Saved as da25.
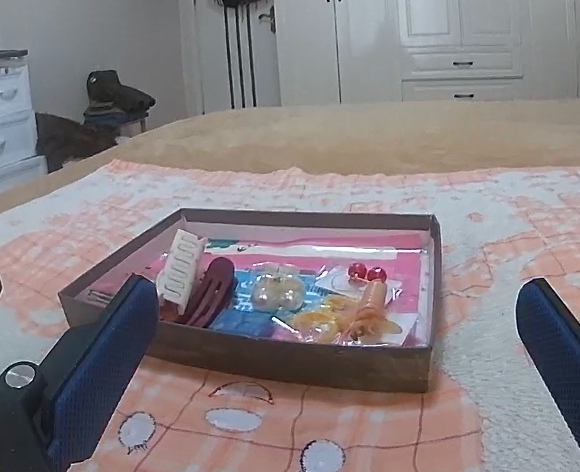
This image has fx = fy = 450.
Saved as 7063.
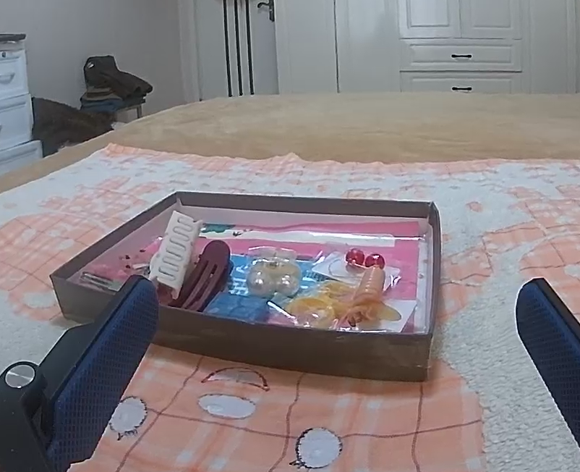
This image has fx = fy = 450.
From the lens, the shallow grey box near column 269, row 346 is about 28 cm away.
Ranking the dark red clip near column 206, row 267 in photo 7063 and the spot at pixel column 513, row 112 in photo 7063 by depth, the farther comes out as the spot at pixel column 513, row 112 in photo 7063.
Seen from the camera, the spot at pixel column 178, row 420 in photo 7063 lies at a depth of 24 cm.
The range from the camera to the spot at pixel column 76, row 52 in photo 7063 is 224 cm.
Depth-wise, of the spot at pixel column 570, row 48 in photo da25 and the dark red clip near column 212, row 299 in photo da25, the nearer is the dark red clip near column 212, row 299 in photo da25.
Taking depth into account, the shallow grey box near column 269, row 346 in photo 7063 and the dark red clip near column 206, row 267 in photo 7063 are 12 cm apart.
